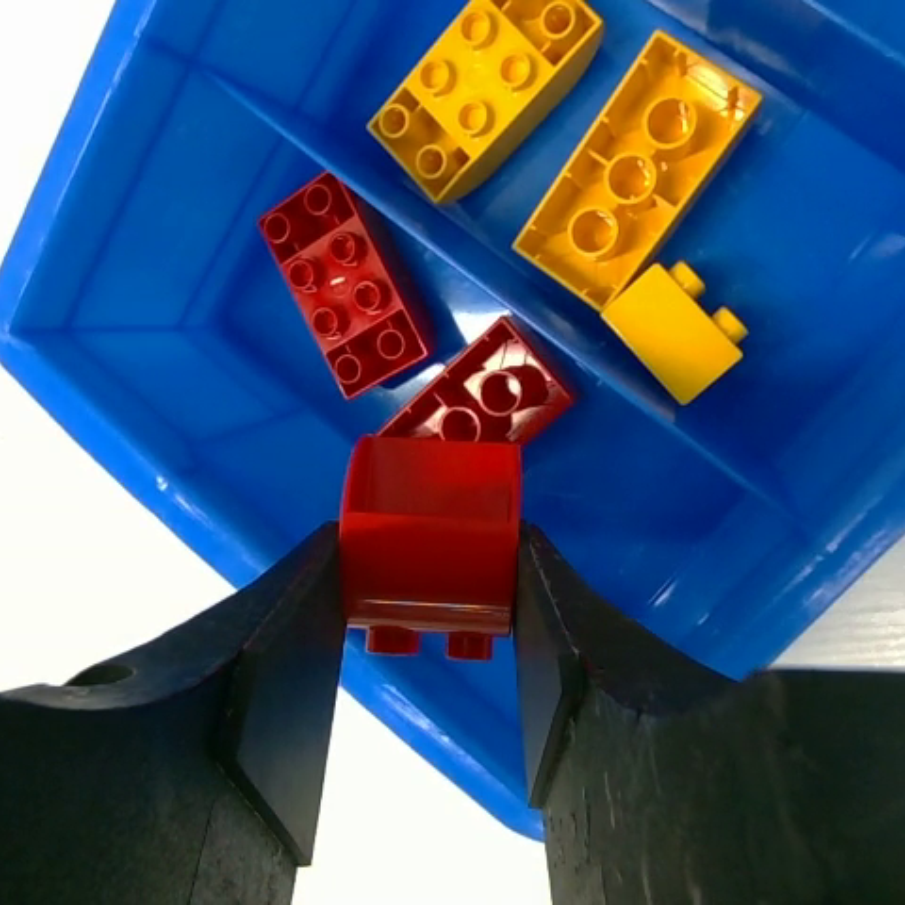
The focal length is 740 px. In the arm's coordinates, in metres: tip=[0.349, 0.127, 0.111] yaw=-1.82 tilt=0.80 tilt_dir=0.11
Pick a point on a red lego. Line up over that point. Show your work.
Red lego: at (330, 246)
Where the gripper would land: (428, 542)
Error right in the picture ≈ -0.059 m
Error up in the picture ≈ 0.069 m
Picture right, in the arm's axes = (cos(yaw), sin(yaw)) = (cos(-1.82), sin(-1.82)) = (-0.247, -0.969)
Picture up, in the arm's axes = (-sin(yaw), cos(yaw)) = (0.969, -0.247)
Move = error right × picture right + error up × picture up = -0.059 × (-0.247, -0.969) + 0.069 × (0.969, -0.247) = (0.081, 0.040) m
Target = tip + move = (0.349, 0.127) + (0.081, 0.040) = (0.430, 0.167) m
Length of the move = √(0.081² + 0.040²) = 0.090 m
Lined up before the move (within 0.02 m)? 0.090 ≥ 0.02, so no
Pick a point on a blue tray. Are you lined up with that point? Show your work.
Blue tray: at (870, 225)
Where the gripper would land: (428, 542)
Error right in the picture ≈ 0.088 m
Error up in the picture ≈ 0.072 m
Picture right, in the arm's axes = (cos(yaw), sin(yaw)) = (cos(-1.82), sin(-1.82)) = (-0.247, -0.969)
Picture up, in the arm's axes = (-sin(yaw), cos(yaw)) = (0.969, -0.247)
Move = error right × picture right + error up × picture up = 0.088 × (-0.247, -0.969) + 0.072 × (0.969, -0.247) = (0.048, -0.103) m
Target = tip + move = (0.349, 0.127) + (0.048, -0.103) = (0.397, 0.024) m
Length of the move = √(0.048² + (-0.103)²) = 0.114 m
Lined up (within 0.02 m)? 0.114 ≥ 0.02, so no
